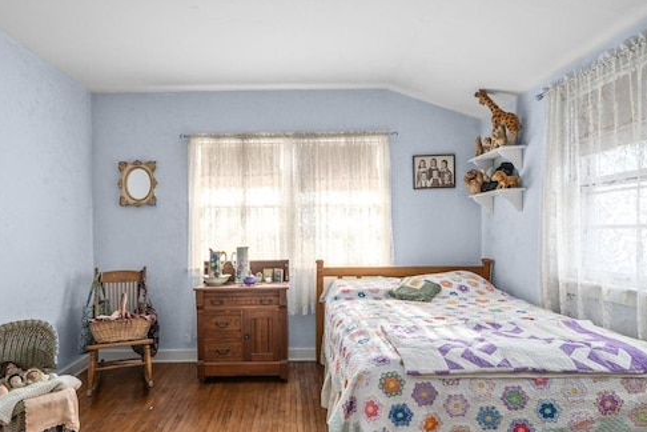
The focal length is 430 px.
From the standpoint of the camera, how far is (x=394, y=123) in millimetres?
4285

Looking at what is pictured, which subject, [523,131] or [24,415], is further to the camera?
[523,131]

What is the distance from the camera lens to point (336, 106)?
4270mm

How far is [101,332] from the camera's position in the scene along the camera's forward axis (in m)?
3.30

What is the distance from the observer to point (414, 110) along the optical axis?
431 centimetres

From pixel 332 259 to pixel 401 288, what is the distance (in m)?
0.79

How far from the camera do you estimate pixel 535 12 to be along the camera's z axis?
265 cm

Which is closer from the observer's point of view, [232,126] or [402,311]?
[402,311]

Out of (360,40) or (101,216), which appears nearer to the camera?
(360,40)

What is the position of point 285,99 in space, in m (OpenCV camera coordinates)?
(-0.38, -1.13, 4.25)

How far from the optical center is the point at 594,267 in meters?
2.69

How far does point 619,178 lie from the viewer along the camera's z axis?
253 centimetres

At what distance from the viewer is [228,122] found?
421 cm

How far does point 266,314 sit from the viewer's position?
3.60 m

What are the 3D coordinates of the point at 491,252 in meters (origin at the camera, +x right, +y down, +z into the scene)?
(1.55, 0.35, 4.12)

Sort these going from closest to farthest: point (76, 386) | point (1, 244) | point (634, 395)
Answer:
point (634, 395)
point (76, 386)
point (1, 244)

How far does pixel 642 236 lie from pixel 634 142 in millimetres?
495

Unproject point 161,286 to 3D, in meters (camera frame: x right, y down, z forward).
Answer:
(-1.58, 0.68, 4.09)

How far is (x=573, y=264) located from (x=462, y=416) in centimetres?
159

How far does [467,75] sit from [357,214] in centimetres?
148

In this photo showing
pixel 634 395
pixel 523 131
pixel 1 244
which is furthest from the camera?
pixel 523 131

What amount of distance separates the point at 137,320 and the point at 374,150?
2.62 metres

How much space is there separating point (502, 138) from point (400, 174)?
983mm
